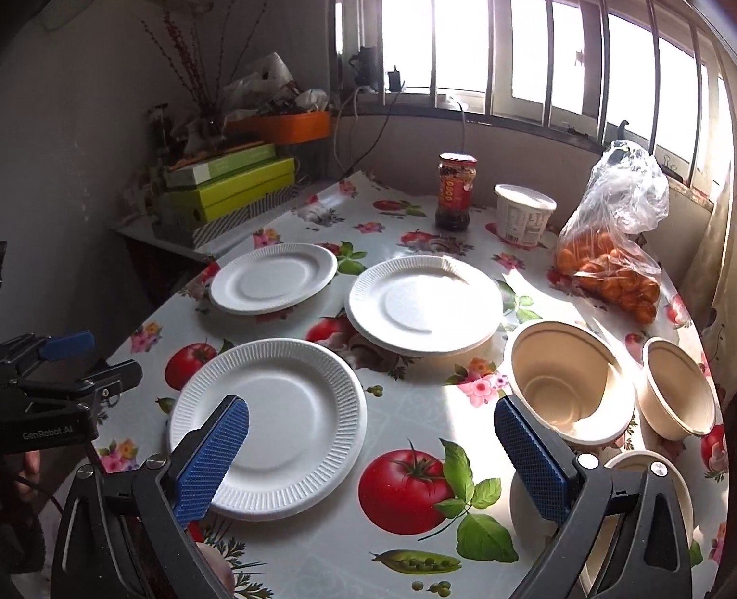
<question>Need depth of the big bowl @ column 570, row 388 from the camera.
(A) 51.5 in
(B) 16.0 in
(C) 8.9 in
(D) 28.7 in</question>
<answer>(C)</answer>
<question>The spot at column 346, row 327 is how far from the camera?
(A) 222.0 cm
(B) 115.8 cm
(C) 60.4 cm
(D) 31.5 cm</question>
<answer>(D)</answer>
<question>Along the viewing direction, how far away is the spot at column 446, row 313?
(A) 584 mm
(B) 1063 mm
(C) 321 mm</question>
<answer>(C)</answer>
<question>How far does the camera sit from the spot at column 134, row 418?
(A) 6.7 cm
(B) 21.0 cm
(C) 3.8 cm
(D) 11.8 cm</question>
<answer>(B)</answer>
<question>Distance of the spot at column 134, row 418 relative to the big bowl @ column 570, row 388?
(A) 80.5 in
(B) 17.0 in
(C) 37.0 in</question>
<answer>(B)</answer>
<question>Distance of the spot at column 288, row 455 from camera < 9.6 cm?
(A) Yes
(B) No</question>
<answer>(B)</answer>
